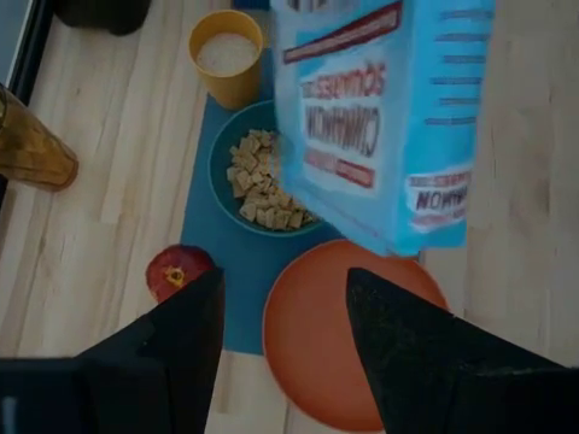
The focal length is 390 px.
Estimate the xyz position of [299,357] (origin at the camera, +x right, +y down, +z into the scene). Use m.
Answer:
(0.010, 0.152, 0.422)

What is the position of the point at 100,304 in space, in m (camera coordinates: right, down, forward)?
(-0.221, 0.103, 0.438)

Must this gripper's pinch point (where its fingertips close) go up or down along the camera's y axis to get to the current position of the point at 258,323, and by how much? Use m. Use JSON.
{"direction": "down", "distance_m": 0.101}

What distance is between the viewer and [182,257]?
14.92 inches

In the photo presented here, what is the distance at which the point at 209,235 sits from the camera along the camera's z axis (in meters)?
0.460

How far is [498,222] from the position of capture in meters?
0.482

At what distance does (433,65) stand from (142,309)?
0.396 metres

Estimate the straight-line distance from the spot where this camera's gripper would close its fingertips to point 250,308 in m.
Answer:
0.349

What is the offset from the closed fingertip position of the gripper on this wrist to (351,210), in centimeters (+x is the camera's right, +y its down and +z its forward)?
(3.4, -2.4, 11.5)

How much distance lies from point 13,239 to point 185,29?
1.146 feet

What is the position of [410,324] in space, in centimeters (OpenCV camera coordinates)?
(2.2, 2.0, 7.4)

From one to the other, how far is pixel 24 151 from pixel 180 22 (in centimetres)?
27.6

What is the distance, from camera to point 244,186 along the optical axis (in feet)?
1.436

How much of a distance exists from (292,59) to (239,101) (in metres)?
0.179

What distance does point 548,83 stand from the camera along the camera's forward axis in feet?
1.713

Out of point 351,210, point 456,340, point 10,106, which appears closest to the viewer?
point 456,340

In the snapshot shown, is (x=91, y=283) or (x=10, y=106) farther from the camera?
(x=91, y=283)

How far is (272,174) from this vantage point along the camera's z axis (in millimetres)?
436

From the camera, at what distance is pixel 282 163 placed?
0.338 meters

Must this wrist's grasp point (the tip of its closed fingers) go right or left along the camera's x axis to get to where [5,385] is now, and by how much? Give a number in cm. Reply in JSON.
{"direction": "left", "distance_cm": 2.6}

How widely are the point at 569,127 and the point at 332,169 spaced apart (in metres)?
0.423

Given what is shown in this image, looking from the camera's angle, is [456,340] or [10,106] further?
[10,106]

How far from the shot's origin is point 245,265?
45.5 centimetres

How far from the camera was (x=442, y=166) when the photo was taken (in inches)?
7.09

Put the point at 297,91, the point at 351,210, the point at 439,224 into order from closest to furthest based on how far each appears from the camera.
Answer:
the point at 439,224
the point at 351,210
the point at 297,91

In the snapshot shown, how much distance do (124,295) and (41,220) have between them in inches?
5.66

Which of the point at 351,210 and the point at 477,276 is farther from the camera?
the point at 477,276
